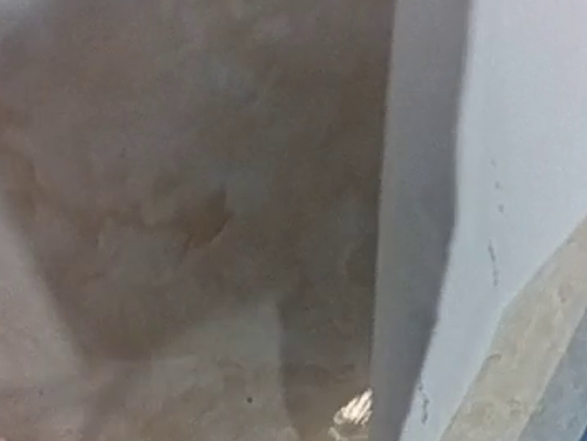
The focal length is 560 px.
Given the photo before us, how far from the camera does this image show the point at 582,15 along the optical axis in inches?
9.99

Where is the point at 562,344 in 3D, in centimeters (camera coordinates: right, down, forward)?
(13.7, 6.5, 26.3)

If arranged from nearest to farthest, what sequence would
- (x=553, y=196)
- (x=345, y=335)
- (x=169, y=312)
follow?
1. (x=169, y=312)
2. (x=345, y=335)
3. (x=553, y=196)

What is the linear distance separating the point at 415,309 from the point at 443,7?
0.398 ft

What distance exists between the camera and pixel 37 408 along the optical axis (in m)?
0.15

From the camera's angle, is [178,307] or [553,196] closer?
[178,307]

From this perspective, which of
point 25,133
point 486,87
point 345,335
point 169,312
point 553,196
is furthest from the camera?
point 553,196

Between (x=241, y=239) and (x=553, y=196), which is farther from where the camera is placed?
(x=553, y=196)

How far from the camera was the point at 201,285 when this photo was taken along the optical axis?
6.83 inches

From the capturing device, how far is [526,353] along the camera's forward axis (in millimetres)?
249

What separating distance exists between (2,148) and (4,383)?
6.7 centimetres

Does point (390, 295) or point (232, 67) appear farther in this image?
point (390, 295)

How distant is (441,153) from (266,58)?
81 mm

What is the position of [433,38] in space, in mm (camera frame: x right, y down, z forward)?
(54, -72, 210)

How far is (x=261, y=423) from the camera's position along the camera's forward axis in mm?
186

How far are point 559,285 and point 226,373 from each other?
0.568ft

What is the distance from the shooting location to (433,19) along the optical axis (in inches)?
8.22

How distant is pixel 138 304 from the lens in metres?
0.17

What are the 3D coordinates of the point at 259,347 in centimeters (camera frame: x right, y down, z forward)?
(-1.2, 4.2, 18.4)

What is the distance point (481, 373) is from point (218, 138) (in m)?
0.15

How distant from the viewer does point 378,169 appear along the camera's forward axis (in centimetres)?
20.1

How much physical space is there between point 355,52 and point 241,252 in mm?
81

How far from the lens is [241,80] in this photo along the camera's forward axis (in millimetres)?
175
